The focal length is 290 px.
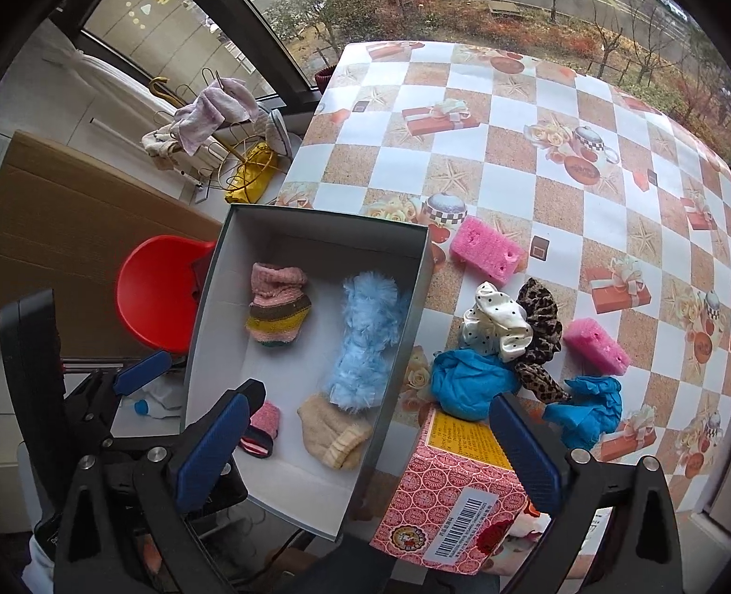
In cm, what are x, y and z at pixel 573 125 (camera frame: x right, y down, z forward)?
(28.2, -23.9, 26.8)

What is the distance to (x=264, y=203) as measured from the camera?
1.076 m

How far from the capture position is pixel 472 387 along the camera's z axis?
0.740 ft

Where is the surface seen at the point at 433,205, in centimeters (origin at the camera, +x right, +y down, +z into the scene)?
(7.7, -10.5, 31.3)

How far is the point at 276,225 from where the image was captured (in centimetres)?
31.4

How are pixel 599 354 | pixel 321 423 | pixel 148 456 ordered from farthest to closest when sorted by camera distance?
pixel 321 423
pixel 599 354
pixel 148 456

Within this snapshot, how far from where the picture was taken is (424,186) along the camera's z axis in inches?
12.55

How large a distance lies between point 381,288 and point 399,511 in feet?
0.617

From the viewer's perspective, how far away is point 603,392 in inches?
7.64

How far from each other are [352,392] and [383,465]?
107 millimetres

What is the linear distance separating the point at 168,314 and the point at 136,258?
16.9 centimetres

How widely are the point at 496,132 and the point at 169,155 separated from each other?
80.5 centimetres

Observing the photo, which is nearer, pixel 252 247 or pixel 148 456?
pixel 148 456

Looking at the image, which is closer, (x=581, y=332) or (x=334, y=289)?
(x=581, y=332)

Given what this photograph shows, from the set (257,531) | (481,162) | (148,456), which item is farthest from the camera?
(257,531)

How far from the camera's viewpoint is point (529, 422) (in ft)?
0.258

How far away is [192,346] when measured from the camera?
258mm

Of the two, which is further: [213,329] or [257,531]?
[257,531]

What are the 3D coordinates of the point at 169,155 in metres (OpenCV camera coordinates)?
(-0.551, -0.407, 0.610)

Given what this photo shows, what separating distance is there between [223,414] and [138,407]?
48.11 inches

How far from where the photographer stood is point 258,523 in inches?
33.99

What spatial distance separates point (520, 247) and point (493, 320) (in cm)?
11.2

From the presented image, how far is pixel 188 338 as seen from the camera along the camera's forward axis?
2.068 feet
